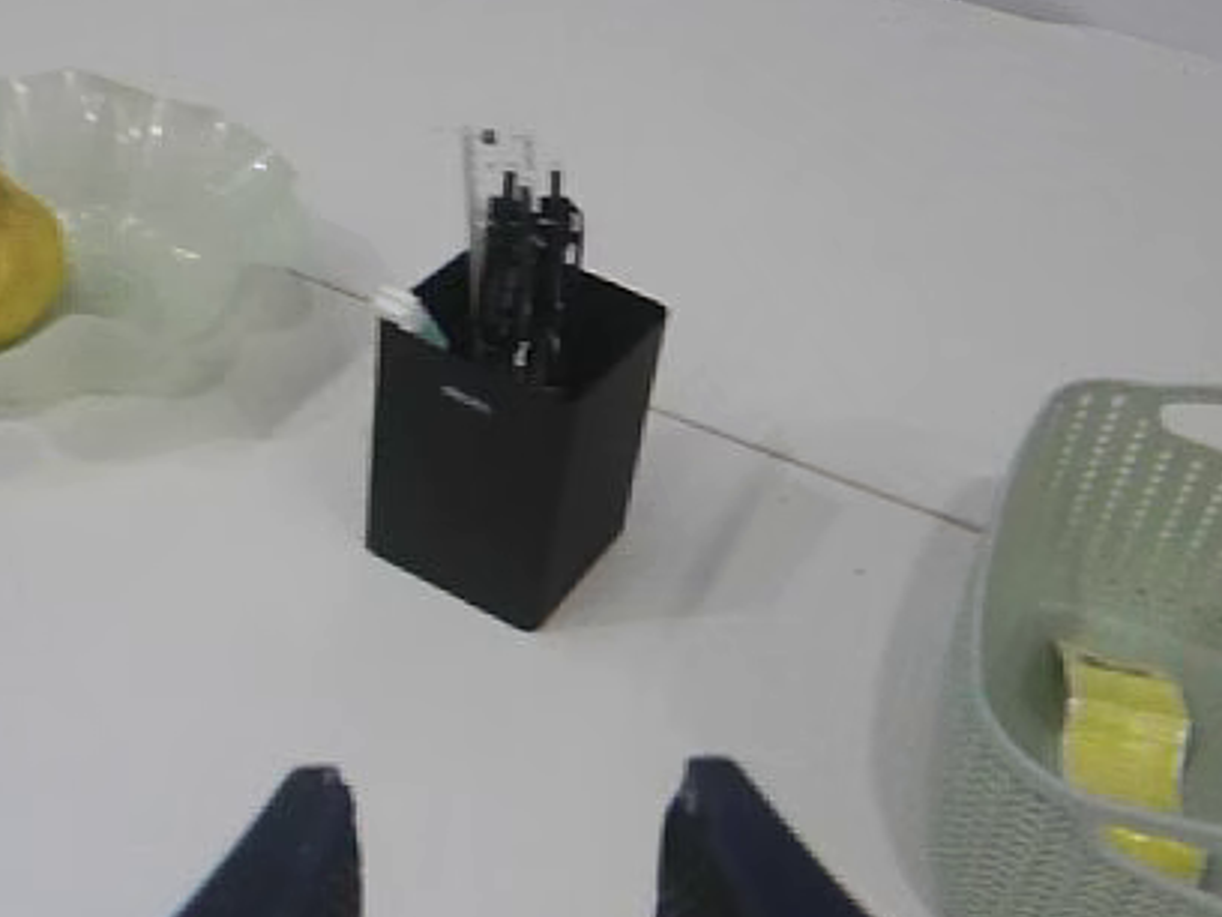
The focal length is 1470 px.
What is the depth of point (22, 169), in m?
0.67
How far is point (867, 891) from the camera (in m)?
0.45
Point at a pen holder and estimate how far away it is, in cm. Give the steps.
Position in the image: (501, 477)
Edges: (375, 414), (634, 467)
Span in the image = sqrt((634 - 375)^2 + (467 - 414)^2) = 264 px
Physical span: about 9.4 cm
Distance from the camera = focal length * physical span / span in the image = 1470 * 9.4 / 264 = 52.3 cm
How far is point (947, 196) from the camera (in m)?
0.81
